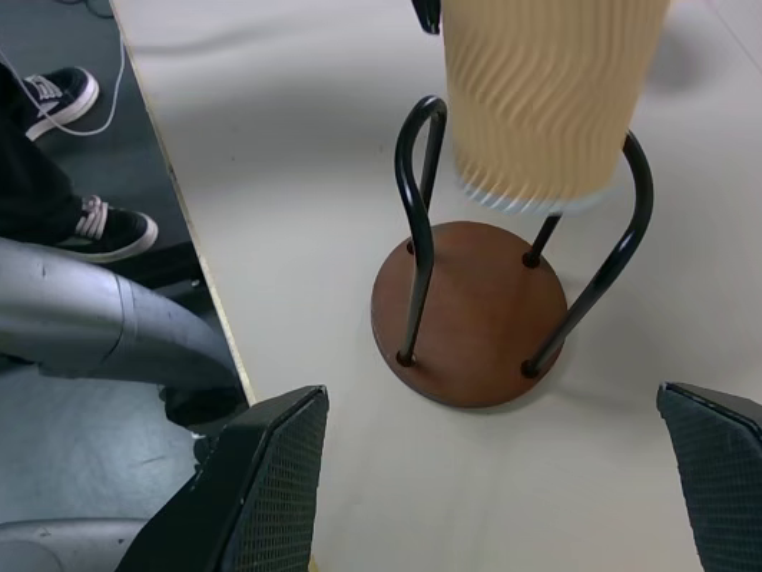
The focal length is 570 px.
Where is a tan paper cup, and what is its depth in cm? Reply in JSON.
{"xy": [545, 75], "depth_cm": 14.9}
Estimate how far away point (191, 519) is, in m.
0.063
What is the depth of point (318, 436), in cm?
9.9
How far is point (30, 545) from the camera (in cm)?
34.3
